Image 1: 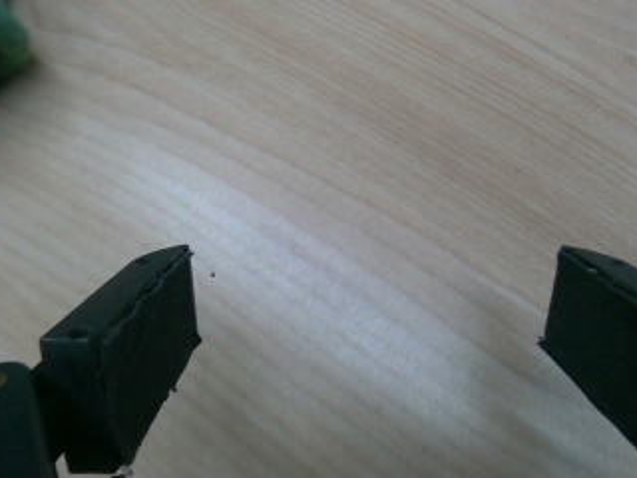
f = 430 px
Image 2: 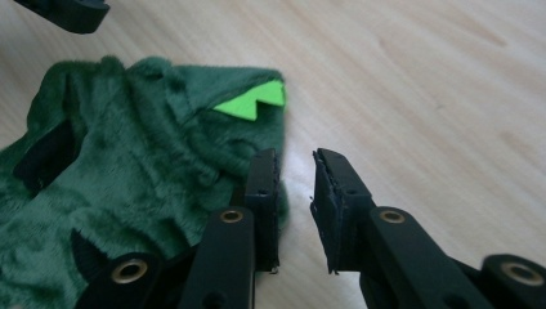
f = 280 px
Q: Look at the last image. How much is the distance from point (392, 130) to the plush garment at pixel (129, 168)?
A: 6 inches
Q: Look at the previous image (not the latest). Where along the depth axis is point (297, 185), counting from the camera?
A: 5 inches
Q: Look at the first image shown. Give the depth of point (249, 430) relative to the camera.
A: 4 inches
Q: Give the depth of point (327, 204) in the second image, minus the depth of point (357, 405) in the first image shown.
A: -1 inch
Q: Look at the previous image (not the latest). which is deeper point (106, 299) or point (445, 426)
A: point (445, 426)
